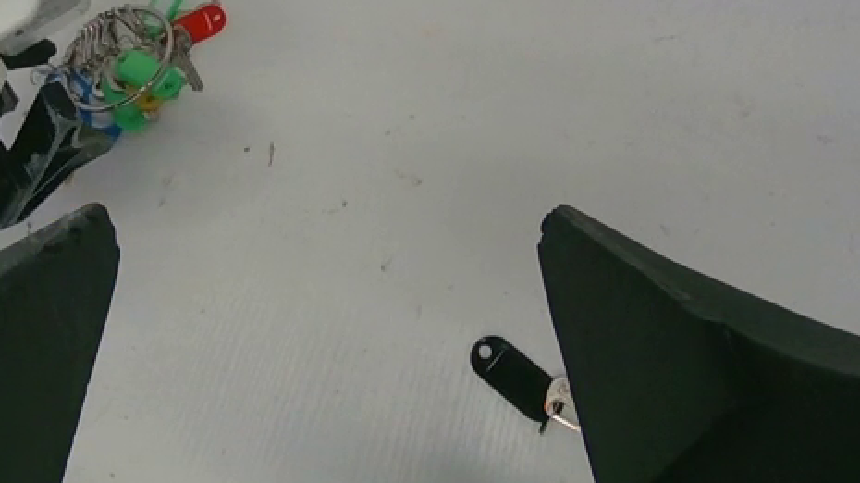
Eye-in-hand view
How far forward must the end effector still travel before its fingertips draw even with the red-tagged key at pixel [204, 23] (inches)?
11 in
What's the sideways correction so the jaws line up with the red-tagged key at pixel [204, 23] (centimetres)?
left 9 cm
